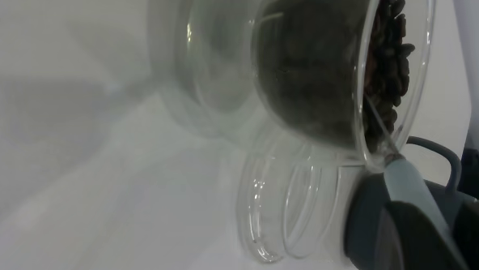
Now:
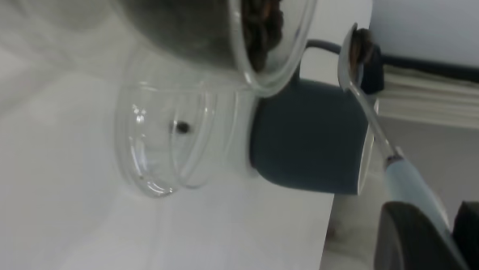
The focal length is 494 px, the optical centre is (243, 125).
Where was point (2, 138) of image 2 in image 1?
[165, 190]
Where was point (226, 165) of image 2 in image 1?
[324, 245]
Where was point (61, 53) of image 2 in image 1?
[211, 129]
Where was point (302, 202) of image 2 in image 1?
out of view
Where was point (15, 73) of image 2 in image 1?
[180, 141]
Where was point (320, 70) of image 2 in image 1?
[417, 167]
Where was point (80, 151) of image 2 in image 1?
[213, 210]
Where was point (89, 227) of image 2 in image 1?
out of view
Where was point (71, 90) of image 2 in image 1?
[213, 159]
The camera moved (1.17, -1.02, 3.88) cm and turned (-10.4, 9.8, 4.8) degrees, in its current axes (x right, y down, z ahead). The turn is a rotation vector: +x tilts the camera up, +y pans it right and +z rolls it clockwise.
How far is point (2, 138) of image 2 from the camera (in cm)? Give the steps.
Match in image 1: (165, 190)
Lens distortion: small
Corrected for the turn = (165, 190) rotated by (10.4, -9.8, -4.8) degrees = (78, 111)
Parallax in x = 78 - 2 = 76 px
Pixels from centre = 78 - 243 = -165 px
Depth = (focal length * move right - pixels from centre * move ahead) / parallax = (494 * 1.17 - (-165) * 3.88) / 76 = (577.98 - (-640.2)) / 76 = 1218.18 / 76 = 16.0 cm
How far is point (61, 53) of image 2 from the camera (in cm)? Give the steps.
Match in image 1: (211, 129)
Lens distortion: small
Corrected for the turn = (211, 129) rotated by (10.4, -9.8, -4.8) degrees = (120, 44)
Parallax in x = 120 - 61 = 59 px
Pixels from centre = 120 - 243 = -123 px
Depth = (focal length * move right - pixels from centre * move ahead) / parallax = (494 * 1.17 - (-123) * 3.88) / 59 = (577.98 - (-477.24)) / 59 = 1055.22 / 59 = 17.9 cm
